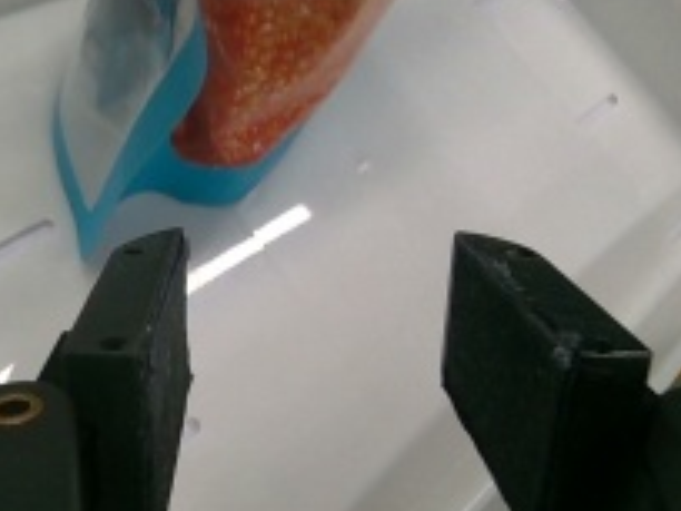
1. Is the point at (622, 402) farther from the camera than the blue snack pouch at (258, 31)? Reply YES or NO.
NO.
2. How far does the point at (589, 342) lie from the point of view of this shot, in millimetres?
77 millimetres, roughly.
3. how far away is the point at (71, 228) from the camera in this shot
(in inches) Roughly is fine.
Approximately 7 inches.
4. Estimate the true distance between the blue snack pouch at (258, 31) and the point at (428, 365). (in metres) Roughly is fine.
About 0.11 metres, straight-line.
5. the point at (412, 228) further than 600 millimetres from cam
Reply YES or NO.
NO.
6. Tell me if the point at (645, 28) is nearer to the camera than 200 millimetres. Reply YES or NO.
NO.
